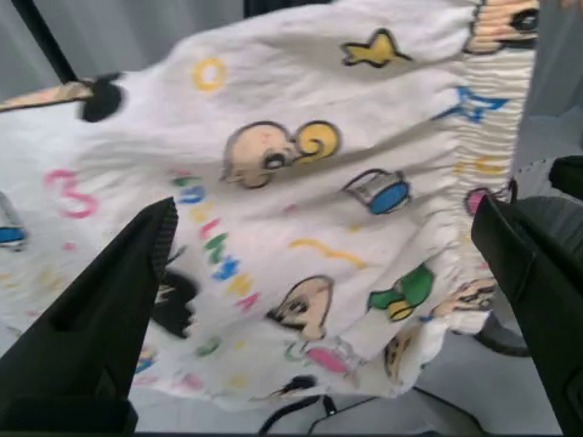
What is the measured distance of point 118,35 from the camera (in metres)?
1.105

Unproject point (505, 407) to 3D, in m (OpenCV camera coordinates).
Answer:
(0.605, 0.533, 1.092)

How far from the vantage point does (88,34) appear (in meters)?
1.096

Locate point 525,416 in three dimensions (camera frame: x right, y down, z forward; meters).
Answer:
(0.650, 0.552, 1.074)

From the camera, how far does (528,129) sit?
1731 millimetres

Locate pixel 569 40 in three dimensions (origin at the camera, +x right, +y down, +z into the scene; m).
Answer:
(1.070, -0.686, 1.494)

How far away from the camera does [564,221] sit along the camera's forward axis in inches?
45.77

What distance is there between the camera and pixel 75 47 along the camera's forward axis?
1110 millimetres

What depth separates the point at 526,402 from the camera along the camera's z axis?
1.093 meters

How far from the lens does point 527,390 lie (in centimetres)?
111.0

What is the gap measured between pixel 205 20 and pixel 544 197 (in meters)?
1.085

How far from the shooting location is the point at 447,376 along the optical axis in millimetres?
1153

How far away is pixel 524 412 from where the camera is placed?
3.544ft
